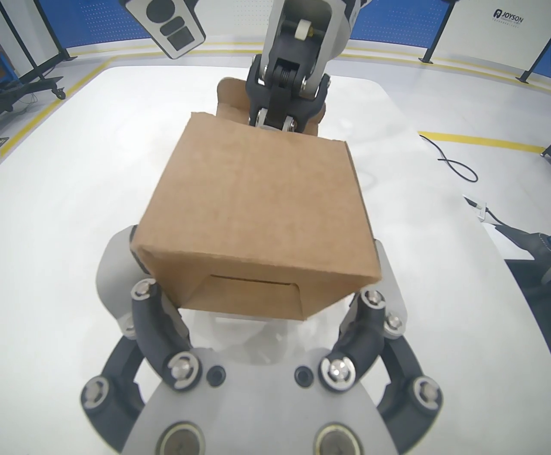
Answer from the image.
Question: Which is farther away in this picture, the carton at column 257, row 207 or the yellow floor lines at column 473, row 139?
Answer: The yellow floor lines is further.

Question: For pixel column 244, row 172 and pixel column 63, row 70, whose distance to the camera is larger?
Answer: Looks like pixel column 63, row 70.

Question: Quick one: pixel column 295, row 85 or pixel column 47, row 347, which is farther out from the camera?
Answer: pixel column 47, row 347

Question: What depth would a depth sensor at the camera report for pixel column 392, row 20? In m, please.
Answer: I'd estimate 2.050 m.

Question: Which of pixel column 215, row 403 and pixel column 50, row 370 is at the front, depth-wise?
Answer: It's pixel column 215, row 403.

